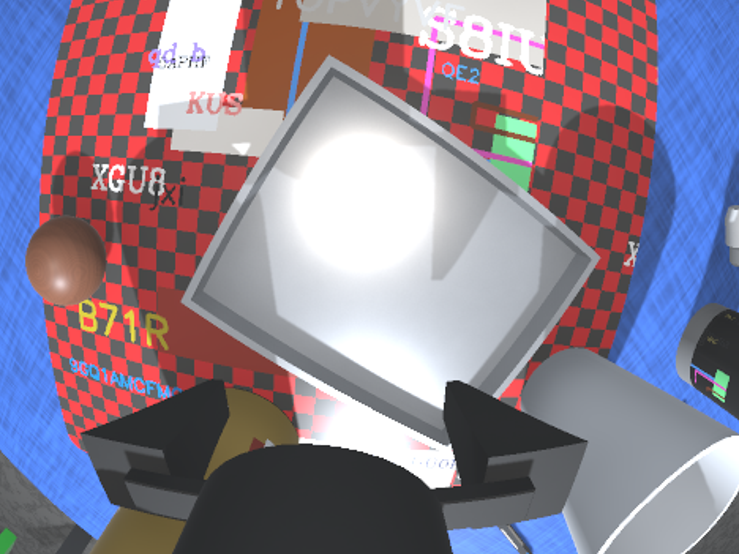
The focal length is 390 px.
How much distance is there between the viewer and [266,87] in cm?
15.0

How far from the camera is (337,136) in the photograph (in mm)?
154

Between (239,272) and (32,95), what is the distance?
167 mm

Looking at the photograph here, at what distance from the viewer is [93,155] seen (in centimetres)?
15.3

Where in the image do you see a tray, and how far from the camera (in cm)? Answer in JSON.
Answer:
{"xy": [386, 258], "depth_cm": 16.7}

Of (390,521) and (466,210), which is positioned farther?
(466,210)

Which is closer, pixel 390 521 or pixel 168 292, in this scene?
pixel 390 521

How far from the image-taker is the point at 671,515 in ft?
0.37

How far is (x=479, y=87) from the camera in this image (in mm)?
153

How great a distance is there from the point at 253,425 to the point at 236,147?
123 millimetres

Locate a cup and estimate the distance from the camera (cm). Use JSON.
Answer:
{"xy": [635, 466], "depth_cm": 9.4}

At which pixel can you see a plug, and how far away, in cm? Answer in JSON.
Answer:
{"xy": [738, 234], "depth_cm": 15.8}

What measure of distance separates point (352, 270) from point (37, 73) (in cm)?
21.4

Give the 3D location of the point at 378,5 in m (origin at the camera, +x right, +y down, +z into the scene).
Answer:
(0.004, -0.120, 0.142)

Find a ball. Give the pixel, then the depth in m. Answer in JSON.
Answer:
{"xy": [65, 261], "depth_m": 0.129}

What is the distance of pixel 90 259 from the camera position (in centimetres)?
14.0

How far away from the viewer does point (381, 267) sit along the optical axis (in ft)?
0.55

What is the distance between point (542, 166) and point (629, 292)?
0.09 m

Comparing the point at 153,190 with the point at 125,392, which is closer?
the point at 153,190

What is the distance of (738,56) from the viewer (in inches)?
5.66

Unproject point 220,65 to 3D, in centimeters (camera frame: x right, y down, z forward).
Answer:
(-6.7, -9.5, 14.7)
